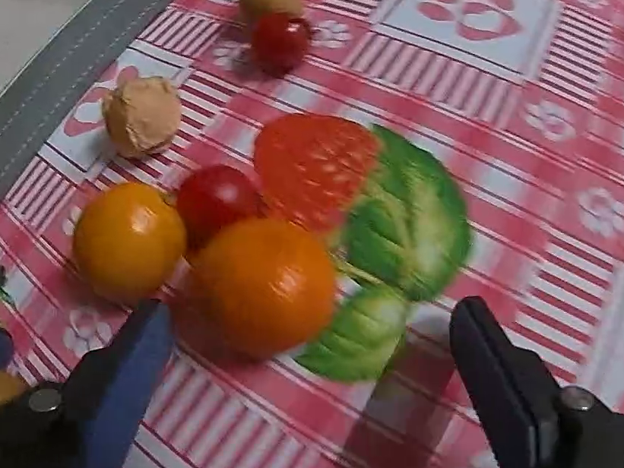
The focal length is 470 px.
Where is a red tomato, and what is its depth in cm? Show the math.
Location: (216, 195)
Endpoints: (182, 218), (249, 180)
Apparent size = √((249 − 182)² + (218 − 180)²) = 77 px
Physical size ≈ 2.3 cm
Depth = focal length × physical size / apparent size = 470 × 2.3 / 77 = 14.0 cm
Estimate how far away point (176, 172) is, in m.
0.165
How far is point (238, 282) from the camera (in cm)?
11.0
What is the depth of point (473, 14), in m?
0.190
